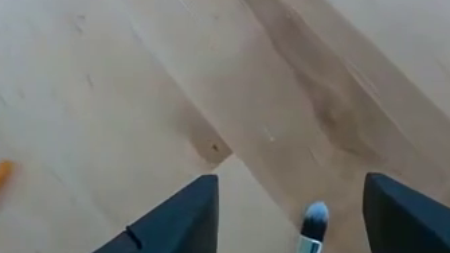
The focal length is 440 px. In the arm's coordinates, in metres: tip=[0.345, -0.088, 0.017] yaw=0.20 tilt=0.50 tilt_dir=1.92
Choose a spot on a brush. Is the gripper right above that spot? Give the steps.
Brush: at (313, 226)
Where the gripper would land: (301, 192)
Error right in the image ≈ 0.004 m
Error up in the image ≈ -0.010 m
Image right, in the arm's axes = (cos(yaw), sin(yaw)) = (cos(0.20), sin(0.20)) = (0.980, 0.199)
Image up, in the arm's axes = (-sin(yaw), cos(yaw)) = (-0.199, 0.980)
Move = error right · image right + error up · image up = 0.004 · (0.980, 0.199) + (-0.010) · (-0.199, 0.980) = (0.006, -0.009) m
Target = tip + move = (0.345, -0.088) + (0.006, -0.009) = (0.351, -0.097) m
Length of the move = √(0.006² + (-0.009)²) = 0.011 m
Lined up (within 0.02 m)? 0.011 < 0.02, so yes
